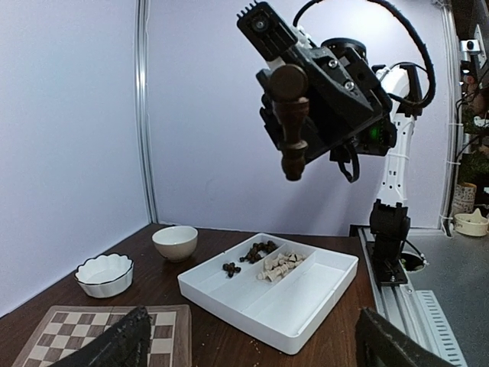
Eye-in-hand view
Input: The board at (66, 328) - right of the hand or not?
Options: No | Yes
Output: No
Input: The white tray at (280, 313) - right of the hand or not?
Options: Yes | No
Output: Yes
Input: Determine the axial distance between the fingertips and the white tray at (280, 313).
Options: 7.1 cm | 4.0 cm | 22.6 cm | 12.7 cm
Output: 22.6 cm
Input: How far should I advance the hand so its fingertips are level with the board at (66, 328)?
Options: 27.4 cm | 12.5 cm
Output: 12.5 cm
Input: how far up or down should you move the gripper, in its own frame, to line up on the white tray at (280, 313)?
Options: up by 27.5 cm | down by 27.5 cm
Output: down by 27.5 cm
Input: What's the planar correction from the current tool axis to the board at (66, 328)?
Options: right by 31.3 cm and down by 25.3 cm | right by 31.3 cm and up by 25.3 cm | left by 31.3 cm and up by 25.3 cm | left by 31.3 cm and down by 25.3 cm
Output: left by 31.3 cm and down by 25.3 cm
